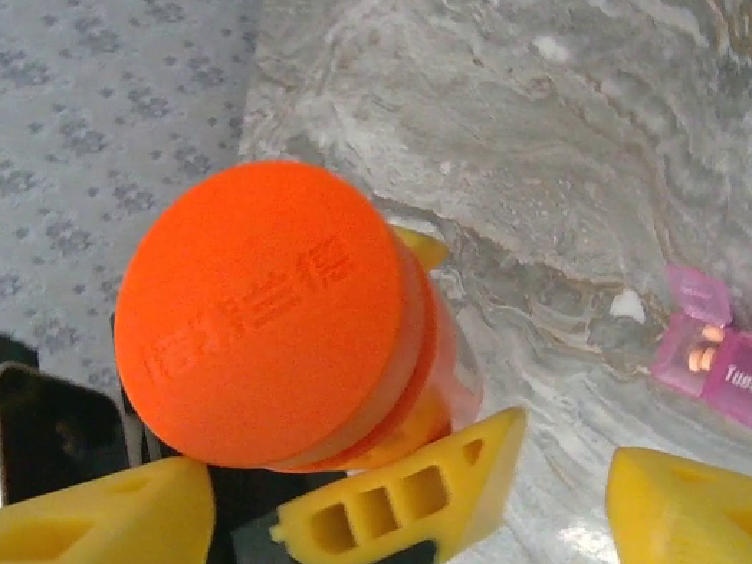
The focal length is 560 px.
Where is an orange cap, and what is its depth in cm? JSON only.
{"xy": [268, 334], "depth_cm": 8.2}
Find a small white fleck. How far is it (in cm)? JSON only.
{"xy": [549, 49], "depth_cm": 37.7}
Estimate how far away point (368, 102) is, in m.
0.516
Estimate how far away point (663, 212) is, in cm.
31.4
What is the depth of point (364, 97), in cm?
52.2
